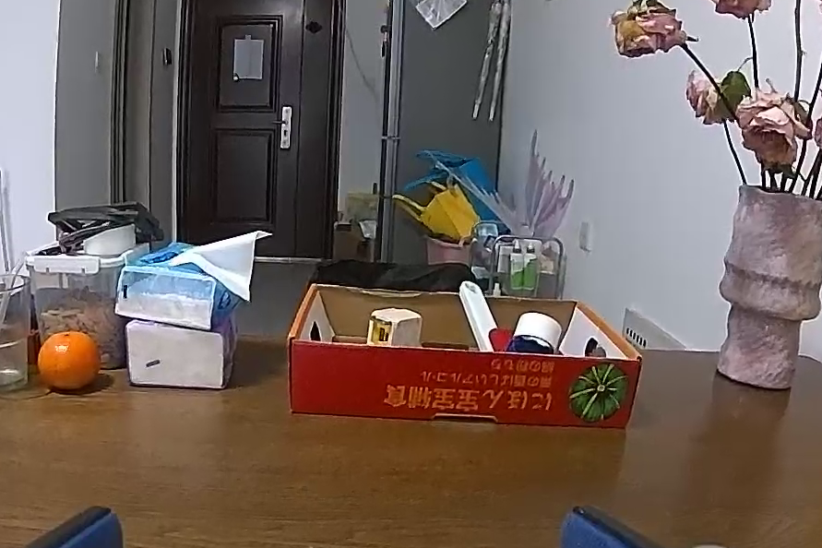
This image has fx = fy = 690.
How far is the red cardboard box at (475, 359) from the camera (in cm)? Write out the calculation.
Actual size ≈ 32.5 cm
Opposite edges: (289, 348), (639, 369)
Size in the image = sqrt((639 - 289)^2 + (369 - 348)^2) = 351 px
Distance from the camera = focal length * actual size / size in the image = 690 * 32.5 / 351 = 63.9 cm
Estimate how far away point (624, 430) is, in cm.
62.2
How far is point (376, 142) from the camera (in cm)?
484.6
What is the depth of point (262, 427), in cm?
60.5
